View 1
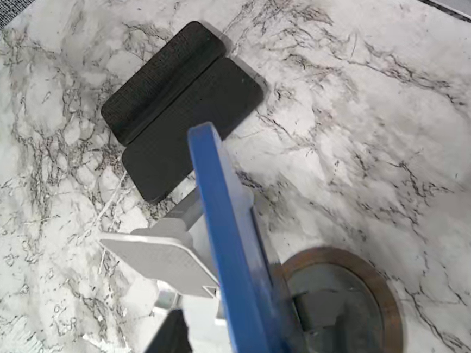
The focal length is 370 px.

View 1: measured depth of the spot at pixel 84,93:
43.8 centimetres
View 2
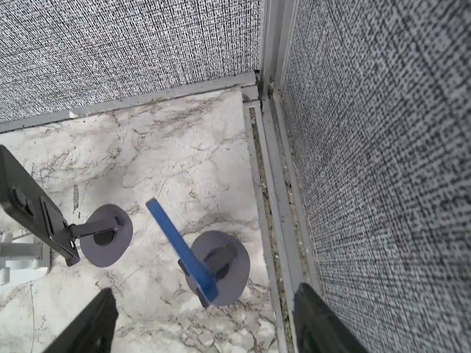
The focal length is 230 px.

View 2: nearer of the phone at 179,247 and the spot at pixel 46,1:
The phone at 179,247
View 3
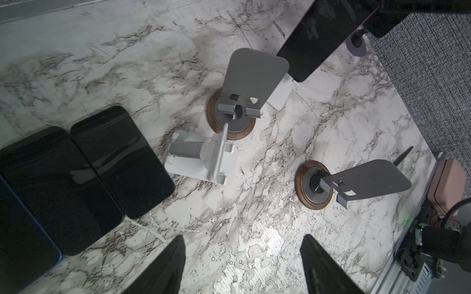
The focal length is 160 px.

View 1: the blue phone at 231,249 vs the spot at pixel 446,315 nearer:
The blue phone at 231,249
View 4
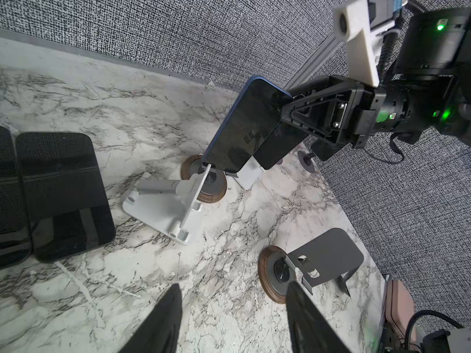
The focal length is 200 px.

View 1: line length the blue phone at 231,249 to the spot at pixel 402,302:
20.6 centimetres
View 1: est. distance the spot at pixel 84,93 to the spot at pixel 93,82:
1.6 centimetres
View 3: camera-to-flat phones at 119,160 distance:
23.2 centimetres
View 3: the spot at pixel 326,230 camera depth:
33.8 centimetres
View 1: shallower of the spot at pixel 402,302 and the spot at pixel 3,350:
The spot at pixel 402,302
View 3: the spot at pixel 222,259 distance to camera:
26.2 centimetres
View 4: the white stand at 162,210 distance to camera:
28.4 centimetres
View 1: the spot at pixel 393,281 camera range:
25.7 centimetres
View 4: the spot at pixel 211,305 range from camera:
27.1 centimetres
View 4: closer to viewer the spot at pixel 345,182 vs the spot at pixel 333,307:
The spot at pixel 333,307
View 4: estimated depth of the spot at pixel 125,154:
30.0 centimetres
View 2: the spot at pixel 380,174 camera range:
18.3 centimetres
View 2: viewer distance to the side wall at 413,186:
15.4 centimetres
